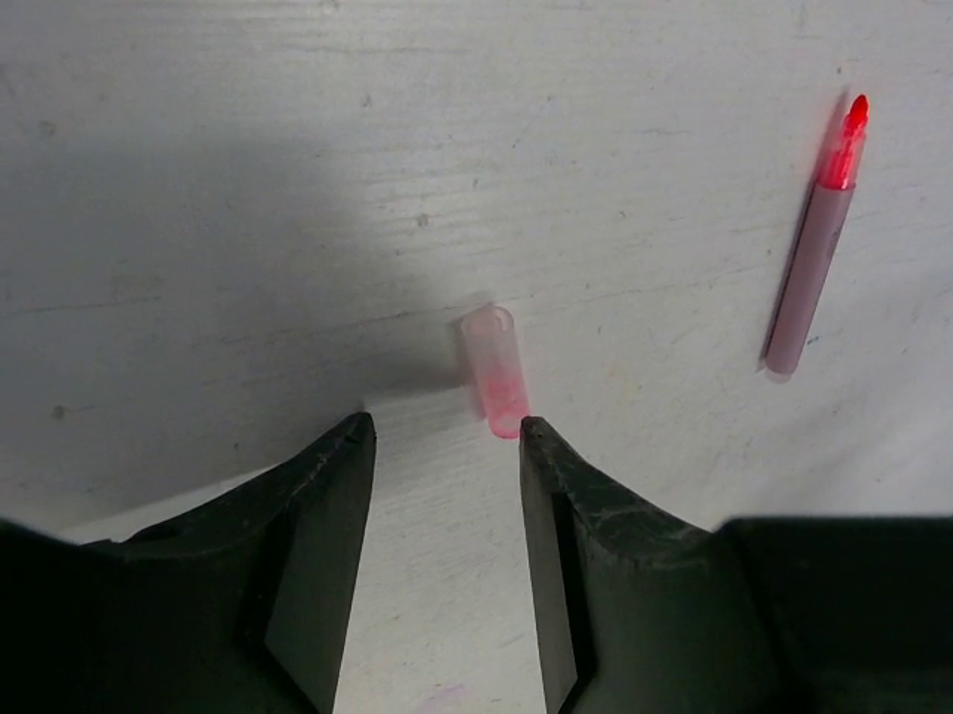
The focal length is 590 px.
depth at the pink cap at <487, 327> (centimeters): 15.4
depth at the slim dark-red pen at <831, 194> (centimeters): 18.2
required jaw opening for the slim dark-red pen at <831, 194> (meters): 0.012
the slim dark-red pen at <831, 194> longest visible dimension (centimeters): 10.2
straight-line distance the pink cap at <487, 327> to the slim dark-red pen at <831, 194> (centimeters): 12.1
